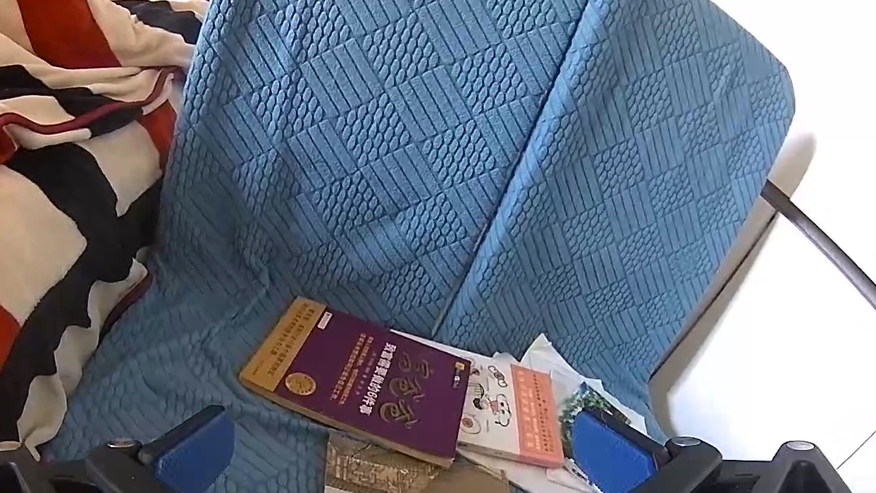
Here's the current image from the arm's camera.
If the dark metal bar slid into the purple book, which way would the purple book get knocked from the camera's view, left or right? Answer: left
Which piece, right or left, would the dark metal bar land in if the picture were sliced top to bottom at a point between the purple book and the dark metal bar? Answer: right
